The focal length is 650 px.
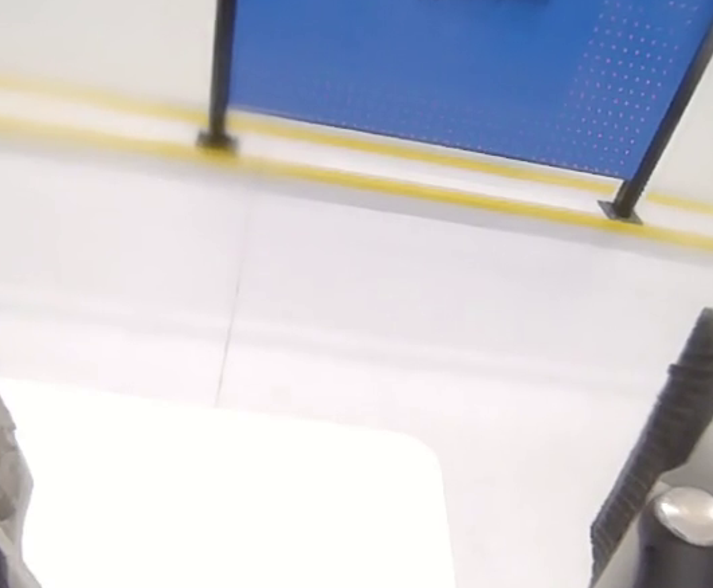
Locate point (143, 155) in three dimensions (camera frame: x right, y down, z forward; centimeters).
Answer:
(-63.8, -42.1, 195.8)

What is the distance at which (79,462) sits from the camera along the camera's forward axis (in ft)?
1.402

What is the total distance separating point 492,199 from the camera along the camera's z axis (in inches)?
83.30

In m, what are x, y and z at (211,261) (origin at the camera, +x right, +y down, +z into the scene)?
(-0.365, -0.087, 1.647)

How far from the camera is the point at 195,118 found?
2150 mm

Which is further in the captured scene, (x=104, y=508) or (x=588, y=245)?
(x=588, y=245)

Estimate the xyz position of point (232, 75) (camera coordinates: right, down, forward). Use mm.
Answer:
(-385, -689, 2064)

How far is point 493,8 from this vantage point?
1.957m

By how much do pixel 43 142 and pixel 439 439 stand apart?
1.450 metres

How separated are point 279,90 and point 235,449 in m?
1.811

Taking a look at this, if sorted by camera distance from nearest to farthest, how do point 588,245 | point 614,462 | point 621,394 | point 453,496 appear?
1. point 453,496
2. point 614,462
3. point 621,394
4. point 588,245

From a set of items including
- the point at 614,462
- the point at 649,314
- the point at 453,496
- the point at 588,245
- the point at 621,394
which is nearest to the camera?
the point at 453,496

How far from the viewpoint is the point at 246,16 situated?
195.9 cm

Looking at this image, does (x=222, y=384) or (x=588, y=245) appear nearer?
(x=222, y=384)

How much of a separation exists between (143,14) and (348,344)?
3.991ft

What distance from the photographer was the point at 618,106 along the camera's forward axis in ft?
7.029

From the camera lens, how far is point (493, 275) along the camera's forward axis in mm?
1821

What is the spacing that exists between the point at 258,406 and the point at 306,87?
1179 mm

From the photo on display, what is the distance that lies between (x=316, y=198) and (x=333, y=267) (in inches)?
12.75

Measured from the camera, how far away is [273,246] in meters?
1.737

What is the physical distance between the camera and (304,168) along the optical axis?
206.9 cm

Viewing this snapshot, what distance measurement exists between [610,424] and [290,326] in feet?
2.522

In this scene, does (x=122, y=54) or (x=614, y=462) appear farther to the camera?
(x=122, y=54)
